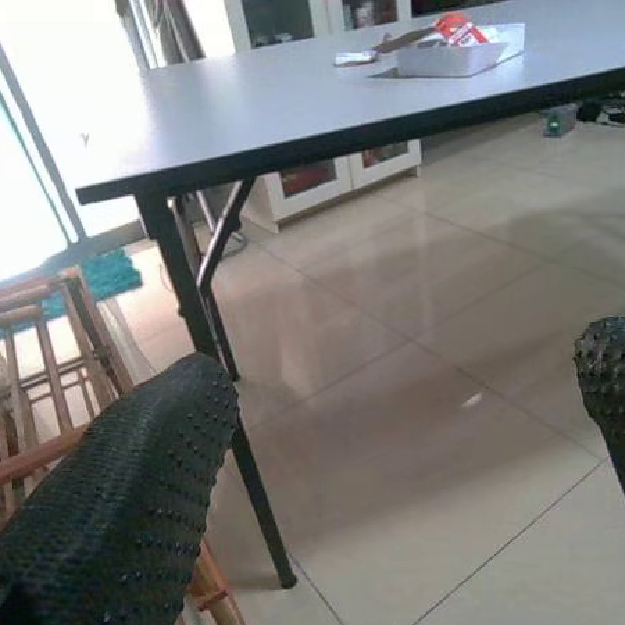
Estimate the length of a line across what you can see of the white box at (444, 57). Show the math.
Actual size ≈ 16.1 cm
Opposite edges: (397, 67), (522, 42)
Apparent size = √((522 - 397)² + (67 - 42)²) = 127 px
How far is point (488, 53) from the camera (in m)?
0.635
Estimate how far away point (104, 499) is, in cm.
6.2
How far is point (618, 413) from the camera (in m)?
0.086
